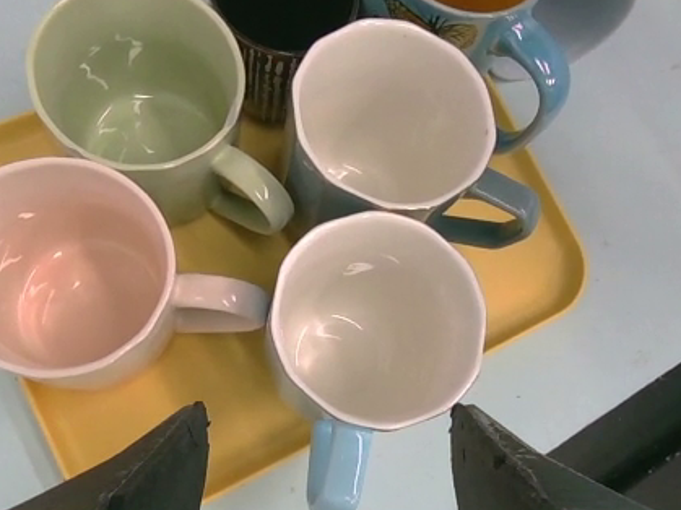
Looking at the image, how far left or right of the fingertips is the green mug in cm? Tell me briefly.
=> 9.9 cm left, approximately.
What distance is the handle located at (338, 457) from the robot's fingertips in cm? Tell me briefly.
=> The gap is 8.9 cm.
How far forward until the jaws are level with the green mug in cm? Tell me briefly.
=> Still 23.0 cm.
